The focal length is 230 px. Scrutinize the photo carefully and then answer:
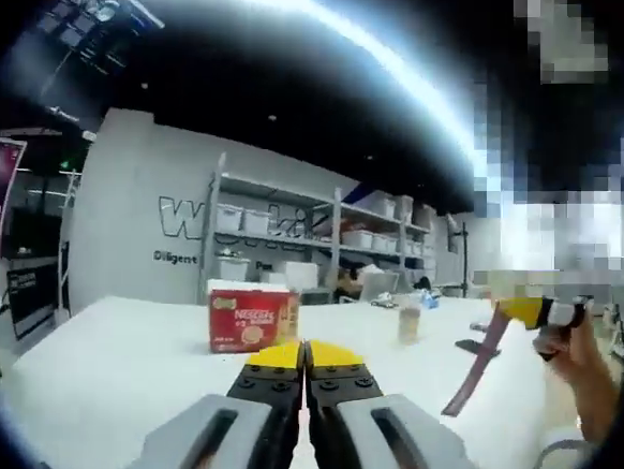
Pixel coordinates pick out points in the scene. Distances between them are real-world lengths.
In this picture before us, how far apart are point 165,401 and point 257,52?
2201mm

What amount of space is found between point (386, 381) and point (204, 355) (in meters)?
0.43

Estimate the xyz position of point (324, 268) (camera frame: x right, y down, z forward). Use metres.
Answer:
(0.176, 0.493, 3.232)

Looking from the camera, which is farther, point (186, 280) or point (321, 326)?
point (186, 280)

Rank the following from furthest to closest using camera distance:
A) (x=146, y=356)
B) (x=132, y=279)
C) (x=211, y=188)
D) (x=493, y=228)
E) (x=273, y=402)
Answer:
(x=493, y=228) > (x=211, y=188) > (x=132, y=279) > (x=146, y=356) > (x=273, y=402)

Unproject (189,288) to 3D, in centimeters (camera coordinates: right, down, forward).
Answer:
(-146.8, 63.5, 236.5)

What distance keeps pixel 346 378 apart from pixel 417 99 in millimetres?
2555

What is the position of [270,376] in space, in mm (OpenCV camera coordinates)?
(-16, 54, 73)

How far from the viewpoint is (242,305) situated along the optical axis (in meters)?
0.52

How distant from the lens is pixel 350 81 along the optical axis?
69.88 inches

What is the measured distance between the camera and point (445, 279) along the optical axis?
4.13m

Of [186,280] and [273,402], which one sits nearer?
[273,402]

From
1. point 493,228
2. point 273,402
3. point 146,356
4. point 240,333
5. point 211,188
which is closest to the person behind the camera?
point 273,402

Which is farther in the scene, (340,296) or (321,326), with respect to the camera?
(340,296)

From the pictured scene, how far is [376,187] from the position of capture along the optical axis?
13.665 ft

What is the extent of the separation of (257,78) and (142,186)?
5.806 ft

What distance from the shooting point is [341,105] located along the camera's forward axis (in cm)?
215.0

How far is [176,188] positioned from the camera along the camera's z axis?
233.2 centimetres

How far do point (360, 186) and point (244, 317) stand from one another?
388.1 cm

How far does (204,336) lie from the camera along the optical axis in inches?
22.92

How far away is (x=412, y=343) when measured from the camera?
0.63 meters

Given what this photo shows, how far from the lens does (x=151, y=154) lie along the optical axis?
2.12 metres

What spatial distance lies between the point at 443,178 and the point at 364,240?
6.402ft
